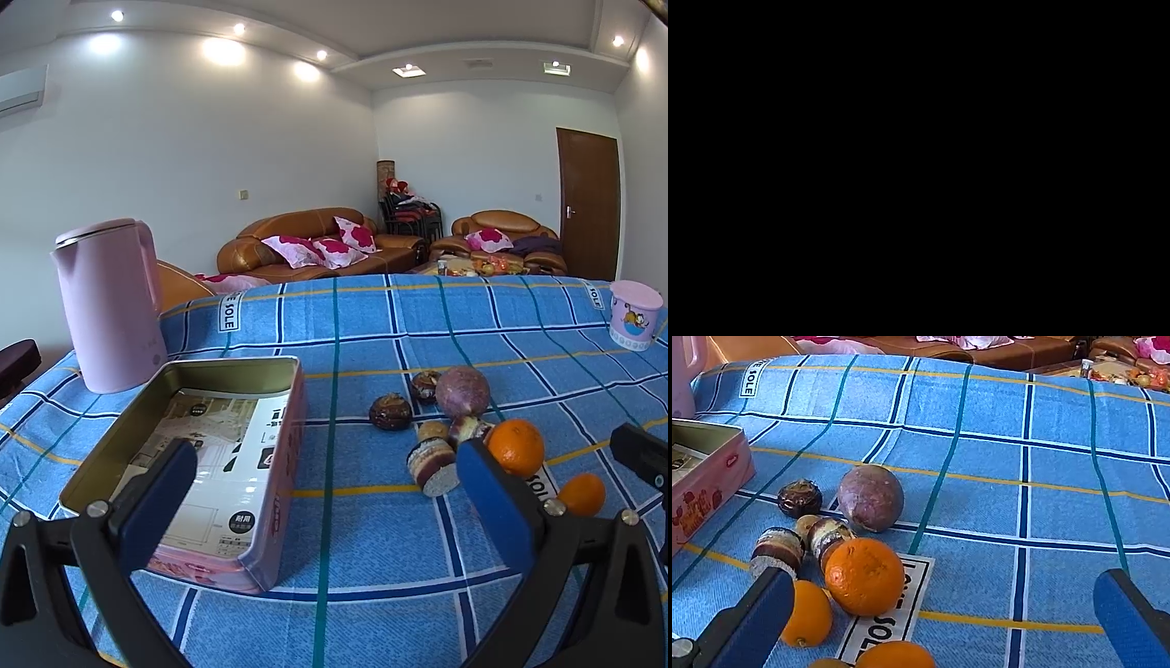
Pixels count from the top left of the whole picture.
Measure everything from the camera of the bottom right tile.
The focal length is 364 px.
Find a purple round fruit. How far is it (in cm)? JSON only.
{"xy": [870, 498], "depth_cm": 24.7}
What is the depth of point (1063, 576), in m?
0.231
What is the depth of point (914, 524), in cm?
27.8
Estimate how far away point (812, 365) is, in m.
0.462
